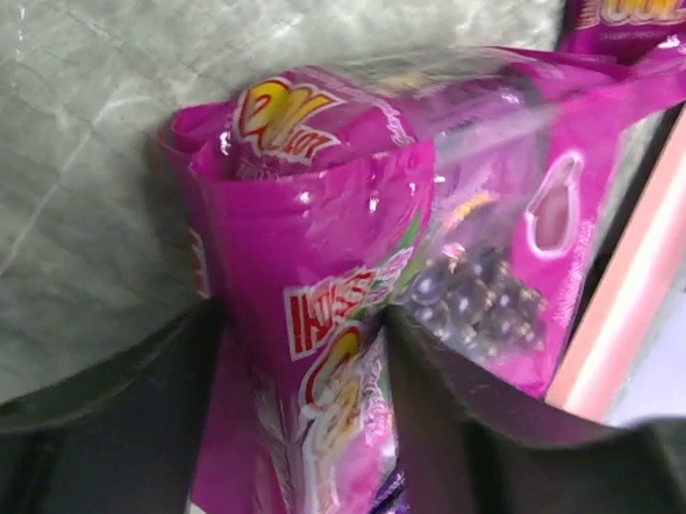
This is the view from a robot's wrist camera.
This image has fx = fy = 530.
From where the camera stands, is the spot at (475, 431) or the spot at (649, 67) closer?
the spot at (475, 431)
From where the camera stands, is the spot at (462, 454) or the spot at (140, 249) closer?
the spot at (462, 454)
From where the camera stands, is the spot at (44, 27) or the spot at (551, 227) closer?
the spot at (44, 27)
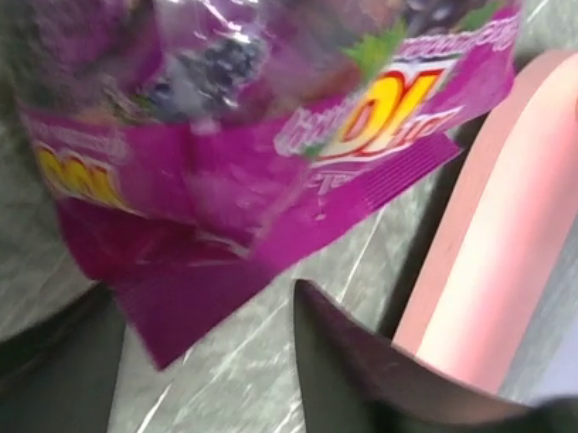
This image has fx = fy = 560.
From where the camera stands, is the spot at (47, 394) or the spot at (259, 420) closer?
the spot at (47, 394)
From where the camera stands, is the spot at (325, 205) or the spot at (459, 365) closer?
the spot at (325, 205)
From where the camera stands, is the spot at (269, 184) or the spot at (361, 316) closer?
the spot at (269, 184)
